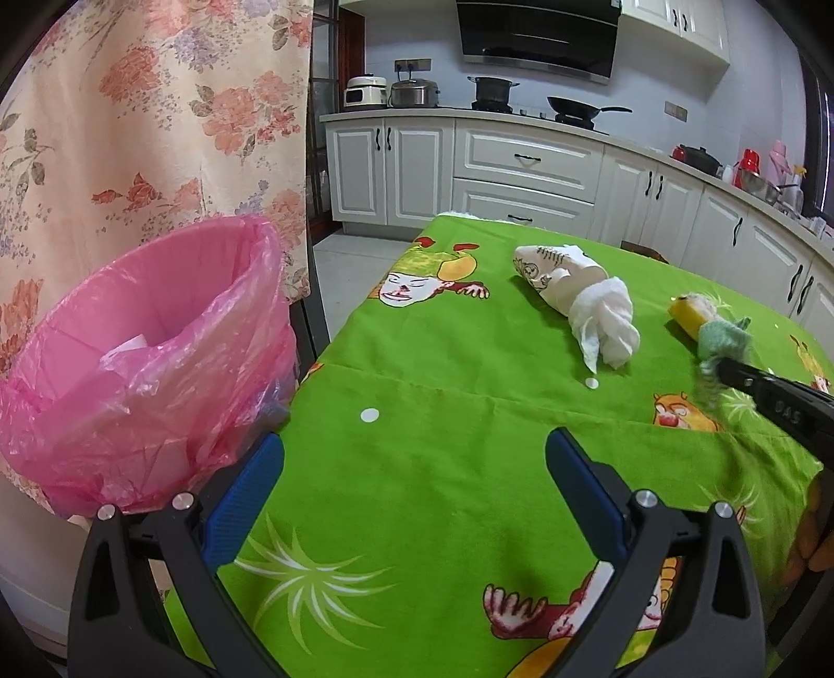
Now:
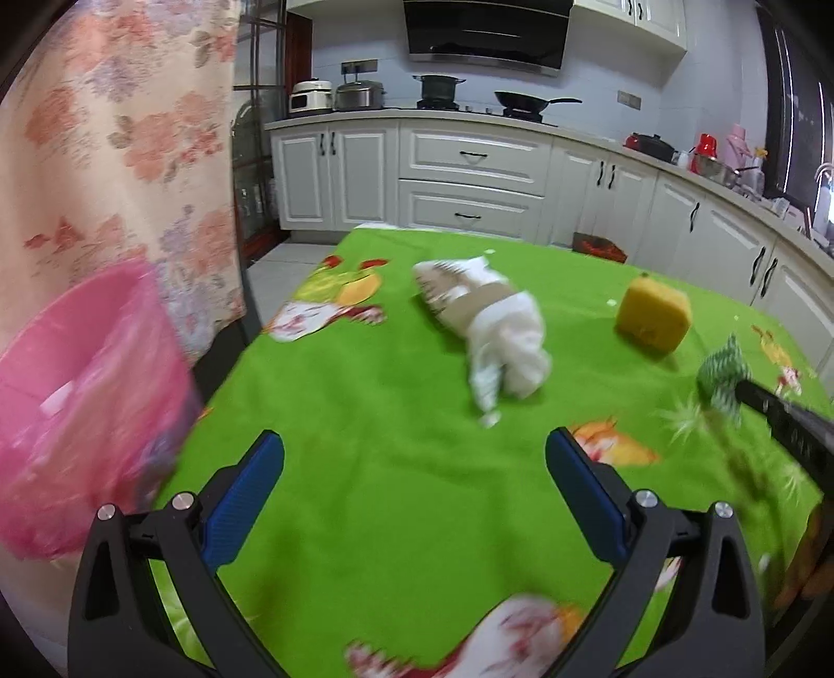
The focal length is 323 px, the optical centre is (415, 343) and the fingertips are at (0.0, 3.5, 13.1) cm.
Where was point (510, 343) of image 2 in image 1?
[611, 317]
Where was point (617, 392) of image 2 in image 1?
[685, 374]
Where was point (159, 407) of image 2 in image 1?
[277, 353]
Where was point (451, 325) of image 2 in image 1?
[553, 302]
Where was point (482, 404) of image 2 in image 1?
[590, 367]
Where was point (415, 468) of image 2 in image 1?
[538, 420]
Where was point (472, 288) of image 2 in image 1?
[574, 270]
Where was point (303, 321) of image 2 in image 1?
[409, 290]
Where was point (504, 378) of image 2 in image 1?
[602, 350]
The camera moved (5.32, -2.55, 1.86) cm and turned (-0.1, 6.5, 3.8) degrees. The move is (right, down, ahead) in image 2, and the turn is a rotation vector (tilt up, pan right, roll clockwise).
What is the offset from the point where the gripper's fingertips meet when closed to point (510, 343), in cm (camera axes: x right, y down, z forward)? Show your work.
Match in image 1: (611, 317)
Lens distortion: too large to triangulate
Estimated depth ≈ 18.5 cm
Right of the camera ≈ 5.7 cm
Down from the camera ≈ 0.0 cm
From the fingertips = (right, down, depth) - fingertips = (5.7, 0.0, 18.5) - (0.0, 3.5, 13.1) = (5.7, -3.5, 5.4) cm
Would closing now pinch that exact spot? no
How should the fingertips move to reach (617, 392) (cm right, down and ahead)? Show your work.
Match in image 1: (685, 374)
Lens distortion: too large to triangulate
Estimated depth ≈ 19.7 cm
Right of the camera ≈ 14.6 cm
Down from the camera ≈ 3.5 cm
From the fingertips = (right, down, depth) - fingertips = (14.6, 3.5, 19.7) - (0.0, 3.5, 13.1) = (14.6, 0.0, 6.6) cm
Would closing now pinch that exact spot? no
